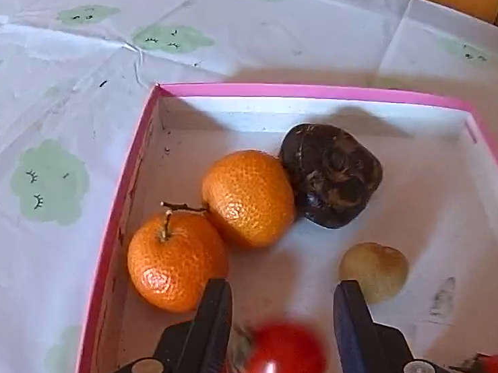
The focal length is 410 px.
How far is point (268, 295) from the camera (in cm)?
17.1
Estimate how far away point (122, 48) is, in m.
0.29
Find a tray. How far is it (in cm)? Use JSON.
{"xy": [483, 288], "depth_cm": 17.9}
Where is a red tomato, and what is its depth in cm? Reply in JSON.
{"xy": [281, 361], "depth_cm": 10.2}
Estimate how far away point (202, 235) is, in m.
0.15
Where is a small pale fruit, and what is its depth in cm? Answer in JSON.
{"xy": [378, 266], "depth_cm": 15.9}
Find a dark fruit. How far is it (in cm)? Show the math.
Position in the image: (333, 176)
Edge pixels: (284, 137), (364, 208)
Size in the image = sqrt((364 - 284)**2 + (208 - 137)**2) = 107 px
Real size ~ 4.8 cm
Depth = focal length * real size / size in the image = 410 * 4.8 / 107 = 18.4 cm
